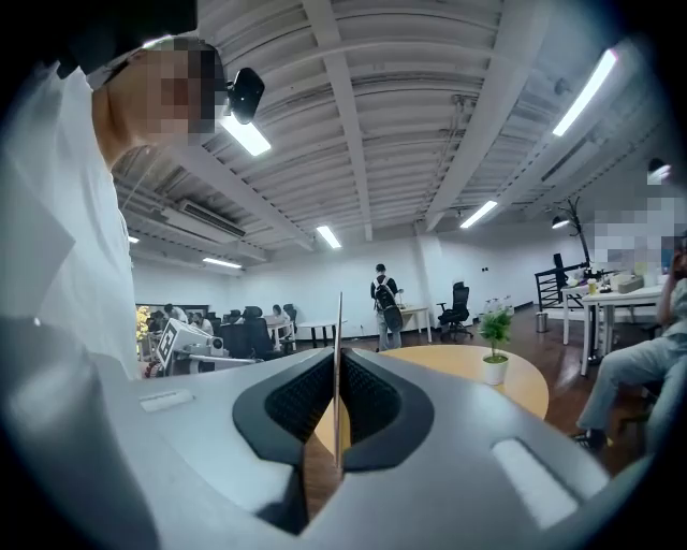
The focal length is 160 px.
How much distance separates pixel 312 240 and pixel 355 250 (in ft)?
4.491

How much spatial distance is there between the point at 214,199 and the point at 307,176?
1.749 meters

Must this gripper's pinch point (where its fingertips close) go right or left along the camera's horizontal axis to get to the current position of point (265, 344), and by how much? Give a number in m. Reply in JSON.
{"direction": "left", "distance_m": 1.078}

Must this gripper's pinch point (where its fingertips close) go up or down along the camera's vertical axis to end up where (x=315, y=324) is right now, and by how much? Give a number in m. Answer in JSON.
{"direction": "down", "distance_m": 1.027}

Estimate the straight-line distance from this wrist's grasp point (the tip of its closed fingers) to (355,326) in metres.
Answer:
4.583

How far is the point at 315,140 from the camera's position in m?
1.700

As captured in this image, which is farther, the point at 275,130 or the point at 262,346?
the point at 262,346

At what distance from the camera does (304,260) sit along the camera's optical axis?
5.029m

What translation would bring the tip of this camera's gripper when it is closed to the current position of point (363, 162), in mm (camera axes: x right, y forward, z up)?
(263, 1731, 1416)

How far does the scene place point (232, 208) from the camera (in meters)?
2.717

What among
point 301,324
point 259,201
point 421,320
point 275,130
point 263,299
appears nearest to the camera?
point 275,130

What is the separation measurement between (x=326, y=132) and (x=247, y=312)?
100.47 inches

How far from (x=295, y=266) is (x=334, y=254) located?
4.324 feet

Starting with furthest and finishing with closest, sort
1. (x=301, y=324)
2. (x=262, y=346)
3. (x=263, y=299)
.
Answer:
(x=263, y=299)
(x=301, y=324)
(x=262, y=346)

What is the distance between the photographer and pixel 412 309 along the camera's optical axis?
3396 mm

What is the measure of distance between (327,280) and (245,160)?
362.9cm

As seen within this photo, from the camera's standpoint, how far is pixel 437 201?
3139 mm

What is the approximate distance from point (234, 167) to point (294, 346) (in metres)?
4.074

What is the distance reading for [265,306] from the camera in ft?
16.366

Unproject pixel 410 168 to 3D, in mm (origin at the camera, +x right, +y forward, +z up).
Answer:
(1134, 2353, 1711)

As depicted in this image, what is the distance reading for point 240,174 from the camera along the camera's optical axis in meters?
1.988

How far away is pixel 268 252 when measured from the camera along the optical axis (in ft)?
17.457

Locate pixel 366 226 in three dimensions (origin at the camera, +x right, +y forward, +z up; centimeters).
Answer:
(55.9, 378.5, 104.6)

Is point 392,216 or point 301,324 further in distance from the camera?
point 392,216

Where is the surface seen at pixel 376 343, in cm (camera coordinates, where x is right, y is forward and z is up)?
(82.3, 379.1, -183.5)

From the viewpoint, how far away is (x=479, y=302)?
3771 millimetres

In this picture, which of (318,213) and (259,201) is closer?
(259,201)
